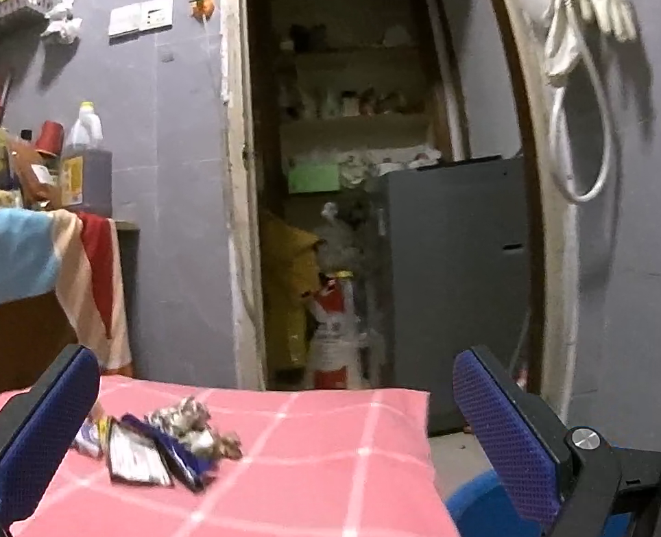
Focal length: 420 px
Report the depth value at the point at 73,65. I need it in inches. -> 32.1 inches.
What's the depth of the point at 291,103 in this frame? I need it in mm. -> 2063 millimetres.
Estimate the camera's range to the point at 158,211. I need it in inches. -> 33.4 inches.
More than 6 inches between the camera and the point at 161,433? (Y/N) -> Y.
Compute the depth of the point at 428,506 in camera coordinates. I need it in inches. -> 10.1 inches.
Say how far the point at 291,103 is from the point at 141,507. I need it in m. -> 2.085 metres.
